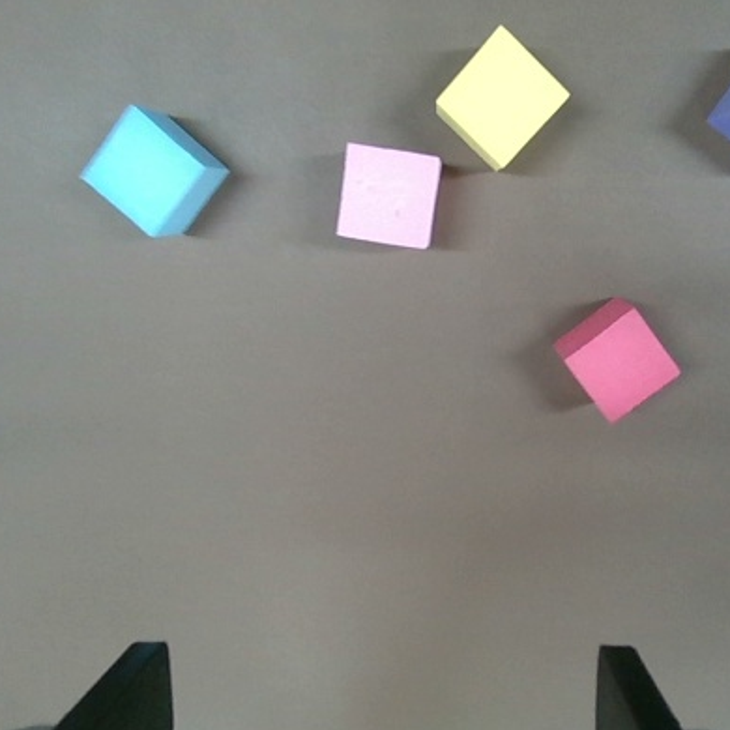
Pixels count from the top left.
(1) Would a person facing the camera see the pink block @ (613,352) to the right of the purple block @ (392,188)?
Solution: no
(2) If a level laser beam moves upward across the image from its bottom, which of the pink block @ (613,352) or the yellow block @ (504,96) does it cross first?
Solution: the pink block
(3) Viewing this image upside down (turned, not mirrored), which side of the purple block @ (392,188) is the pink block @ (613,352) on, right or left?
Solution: left
